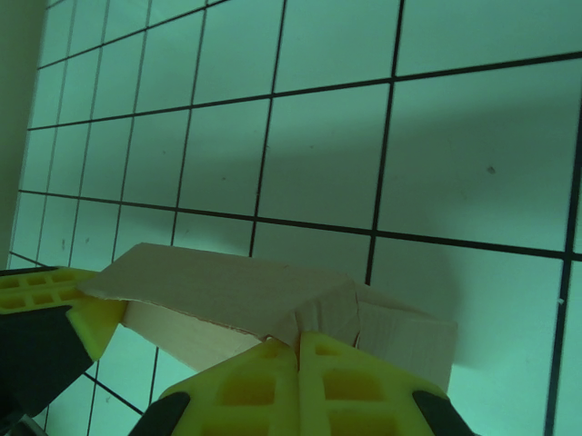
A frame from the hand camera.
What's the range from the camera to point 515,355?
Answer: about 180 millimeters
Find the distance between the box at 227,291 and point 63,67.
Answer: about 571 millimeters
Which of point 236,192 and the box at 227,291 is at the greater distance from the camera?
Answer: point 236,192
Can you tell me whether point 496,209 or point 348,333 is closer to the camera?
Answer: point 348,333
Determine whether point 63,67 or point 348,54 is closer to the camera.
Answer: point 348,54
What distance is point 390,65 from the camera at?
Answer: about 233 millimeters
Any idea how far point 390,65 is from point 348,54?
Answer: about 35 millimeters
